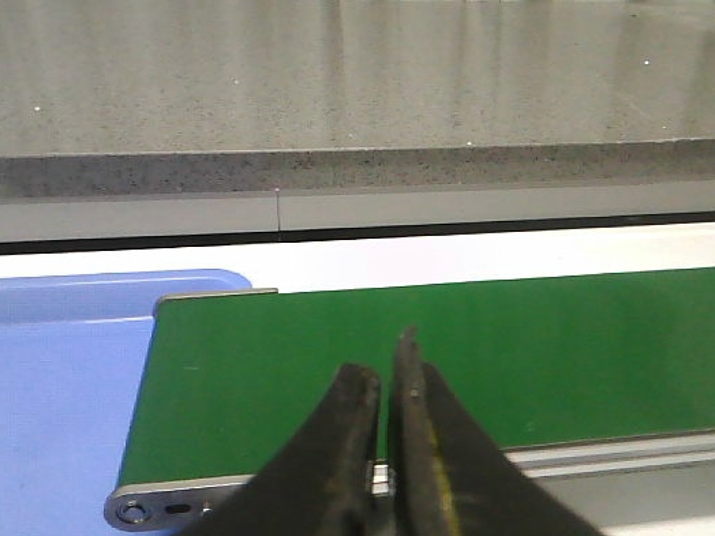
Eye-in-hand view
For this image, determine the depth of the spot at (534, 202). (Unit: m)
I'd say 0.640 m.
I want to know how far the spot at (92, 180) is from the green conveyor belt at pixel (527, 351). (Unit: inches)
Around 15.6 in.
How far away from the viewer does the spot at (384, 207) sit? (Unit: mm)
Looks like 627 mm.
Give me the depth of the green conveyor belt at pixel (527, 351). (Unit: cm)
About 40.2 cm.
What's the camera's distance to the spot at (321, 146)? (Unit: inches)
About 23.4 in.
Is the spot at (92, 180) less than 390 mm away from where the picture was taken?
no
